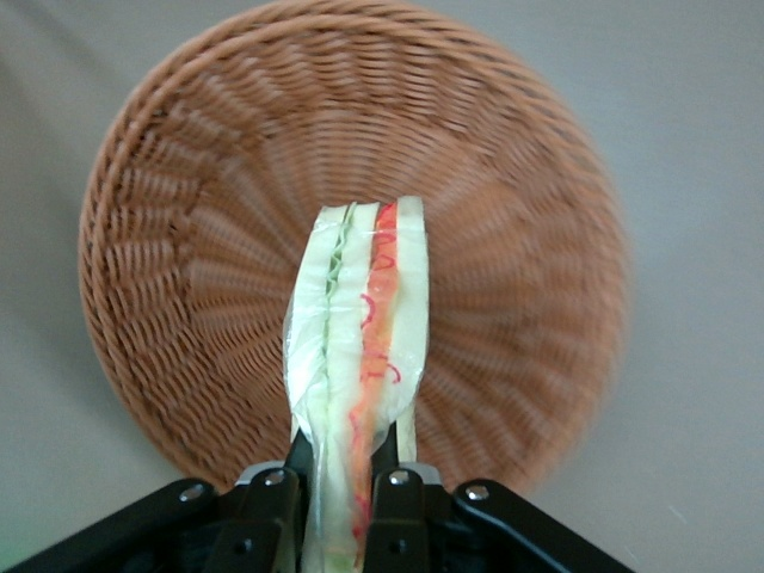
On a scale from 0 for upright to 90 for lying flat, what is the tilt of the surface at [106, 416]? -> roughly 90°
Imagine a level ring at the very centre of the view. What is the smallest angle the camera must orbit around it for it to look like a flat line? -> roughly 74°
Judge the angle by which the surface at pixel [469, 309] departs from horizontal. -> roughly 1°
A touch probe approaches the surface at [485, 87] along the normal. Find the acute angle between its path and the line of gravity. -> roughly 57°
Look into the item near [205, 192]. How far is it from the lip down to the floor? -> roughly 48 mm
